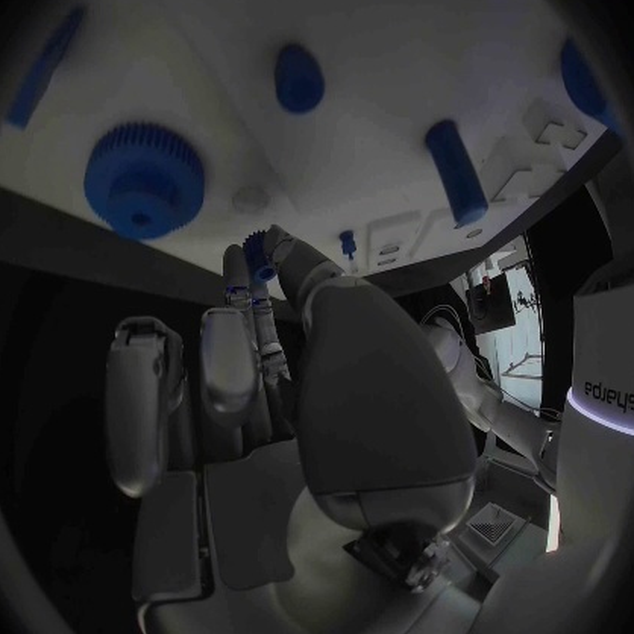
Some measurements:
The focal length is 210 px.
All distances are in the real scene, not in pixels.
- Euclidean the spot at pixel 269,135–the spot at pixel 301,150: 1.6 cm
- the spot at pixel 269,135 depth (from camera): 6.5 cm
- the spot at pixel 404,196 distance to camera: 14.3 cm
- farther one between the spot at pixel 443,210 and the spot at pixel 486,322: The spot at pixel 486,322
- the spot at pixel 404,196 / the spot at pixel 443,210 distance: 5.9 cm
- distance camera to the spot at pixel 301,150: 7.7 cm
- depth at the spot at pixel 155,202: 6.5 cm
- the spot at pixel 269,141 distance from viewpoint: 6.8 cm
